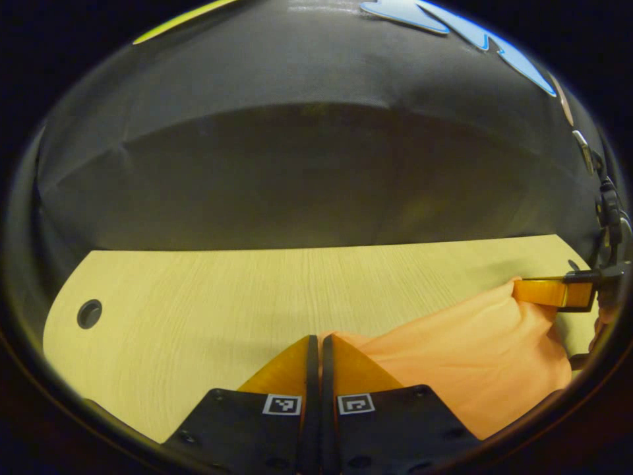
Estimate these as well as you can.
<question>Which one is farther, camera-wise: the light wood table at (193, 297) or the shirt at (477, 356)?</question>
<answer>the light wood table</answer>
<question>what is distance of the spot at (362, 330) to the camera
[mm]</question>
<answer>170 mm</answer>
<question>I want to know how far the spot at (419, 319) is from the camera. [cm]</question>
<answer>17.3 cm</answer>
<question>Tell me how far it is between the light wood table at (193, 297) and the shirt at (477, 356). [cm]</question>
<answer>29.6 cm</answer>
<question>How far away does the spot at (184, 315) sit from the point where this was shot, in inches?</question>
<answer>6.5 in</answer>
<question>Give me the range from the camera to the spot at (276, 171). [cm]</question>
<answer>20.0 cm</answer>
